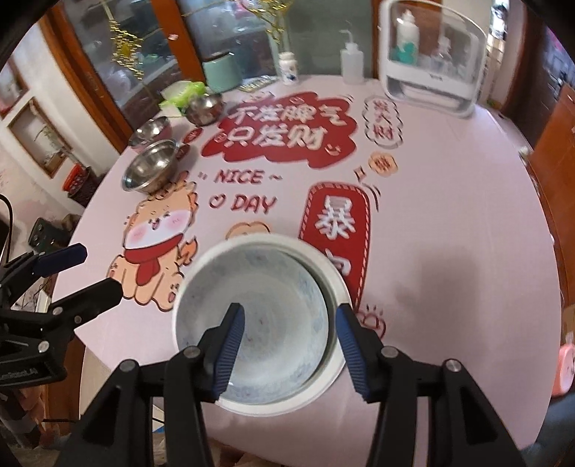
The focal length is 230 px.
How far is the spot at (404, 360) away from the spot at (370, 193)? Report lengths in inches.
That's roughly 11.7 inches.

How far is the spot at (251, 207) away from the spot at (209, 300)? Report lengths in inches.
That's roughly 6.1 inches.

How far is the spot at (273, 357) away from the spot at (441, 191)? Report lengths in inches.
That's roughly 13.9 inches.

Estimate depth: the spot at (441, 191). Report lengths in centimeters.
Somewhere near 31.1 centimeters.

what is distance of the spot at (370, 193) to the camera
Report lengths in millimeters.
About 329 millimeters.

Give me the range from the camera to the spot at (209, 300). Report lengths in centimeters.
The camera is 27.0 centimeters from the spot at (209, 300).

